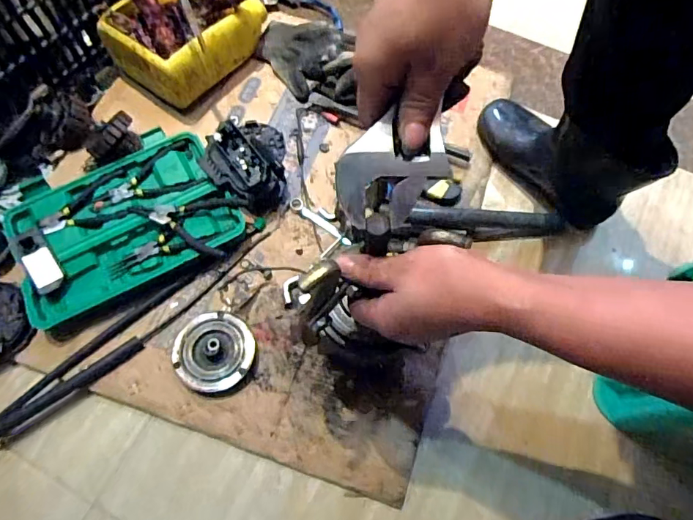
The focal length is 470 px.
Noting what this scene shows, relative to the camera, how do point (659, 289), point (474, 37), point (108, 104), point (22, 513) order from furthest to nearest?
point (108, 104) > point (22, 513) > point (659, 289) > point (474, 37)

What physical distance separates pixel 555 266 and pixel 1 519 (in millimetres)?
793

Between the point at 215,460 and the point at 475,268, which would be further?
the point at 215,460

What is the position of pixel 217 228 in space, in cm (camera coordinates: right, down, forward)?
(-18.2, -4.4, 65.6)

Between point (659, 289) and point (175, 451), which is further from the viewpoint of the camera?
point (175, 451)

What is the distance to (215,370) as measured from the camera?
584mm

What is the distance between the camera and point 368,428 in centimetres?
58.2

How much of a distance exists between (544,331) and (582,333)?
0.02m

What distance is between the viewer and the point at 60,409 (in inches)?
23.65

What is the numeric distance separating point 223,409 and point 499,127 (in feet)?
1.85

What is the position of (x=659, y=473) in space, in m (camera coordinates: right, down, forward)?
(0.361, 0.246, 0.536)

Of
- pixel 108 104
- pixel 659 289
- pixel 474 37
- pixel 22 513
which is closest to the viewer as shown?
pixel 474 37

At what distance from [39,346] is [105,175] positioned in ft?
0.85

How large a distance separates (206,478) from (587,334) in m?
0.49

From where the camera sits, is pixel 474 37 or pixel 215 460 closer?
pixel 474 37

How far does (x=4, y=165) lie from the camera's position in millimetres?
714

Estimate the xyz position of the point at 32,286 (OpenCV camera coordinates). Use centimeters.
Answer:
(-41.9, 3.5, 62.1)

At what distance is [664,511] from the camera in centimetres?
51.7

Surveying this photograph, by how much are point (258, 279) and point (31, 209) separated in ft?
1.15

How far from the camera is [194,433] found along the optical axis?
60.4 centimetres

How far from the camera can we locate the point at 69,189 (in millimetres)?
692

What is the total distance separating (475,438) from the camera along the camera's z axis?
1.910 feet

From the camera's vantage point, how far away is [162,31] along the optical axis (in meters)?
0.70
